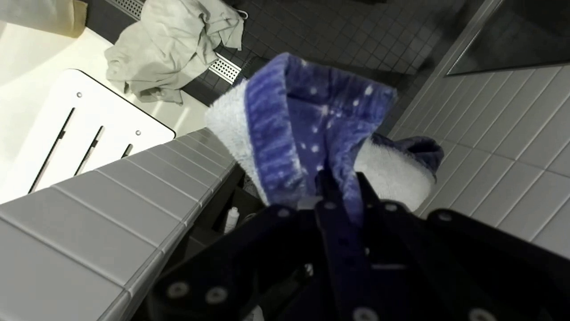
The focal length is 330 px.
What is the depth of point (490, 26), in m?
1.13
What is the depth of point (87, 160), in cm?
87.1
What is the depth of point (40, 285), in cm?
24.9
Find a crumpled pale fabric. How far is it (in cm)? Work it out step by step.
Location: (166, 48)
Edge pixels: (139, 17), (205, 71)
Size in pixels = √((205 - 139)² + (71 - 17)²) = 85 px
True size ≈ 33.2 cm
Depth = focal length · true size / size in pixels = 330 · 33.2 / 85 = 128.9 cm
